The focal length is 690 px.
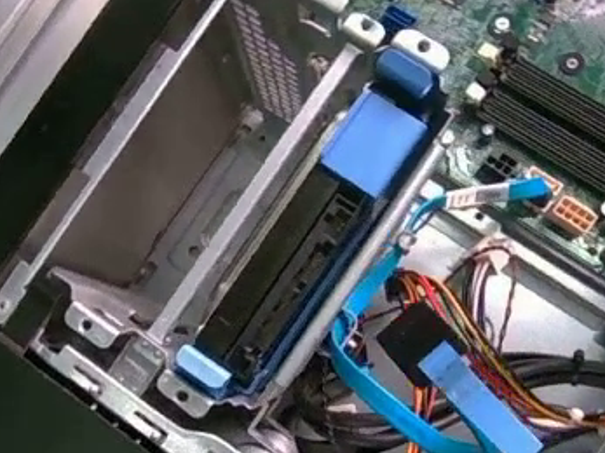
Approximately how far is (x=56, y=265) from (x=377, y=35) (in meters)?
0.124

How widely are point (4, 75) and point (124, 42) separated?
0.759 ft

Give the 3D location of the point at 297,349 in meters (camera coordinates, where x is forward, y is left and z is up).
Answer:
(0.210, 0.002, -0.038)

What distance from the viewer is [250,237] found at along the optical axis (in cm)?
21.5

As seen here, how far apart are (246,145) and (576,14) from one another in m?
0.178

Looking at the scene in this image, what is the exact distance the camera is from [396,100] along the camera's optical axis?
21.4 cm

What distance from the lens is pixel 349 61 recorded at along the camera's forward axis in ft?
0.712

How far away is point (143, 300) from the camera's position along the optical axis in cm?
30.4

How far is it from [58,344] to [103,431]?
32 mm

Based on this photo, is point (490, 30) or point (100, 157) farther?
point (490, 30)

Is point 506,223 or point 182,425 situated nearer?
point 182,425

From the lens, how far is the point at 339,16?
217 millimetres

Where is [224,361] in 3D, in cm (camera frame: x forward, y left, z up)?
(20.3, 2.4, -4.0)

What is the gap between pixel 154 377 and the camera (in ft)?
0.662

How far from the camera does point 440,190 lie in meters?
0.356

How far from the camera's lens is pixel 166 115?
10.92 inches

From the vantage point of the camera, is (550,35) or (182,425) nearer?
(182,425)

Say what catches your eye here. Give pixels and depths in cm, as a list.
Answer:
- disk (286, 276): 20.8 cm
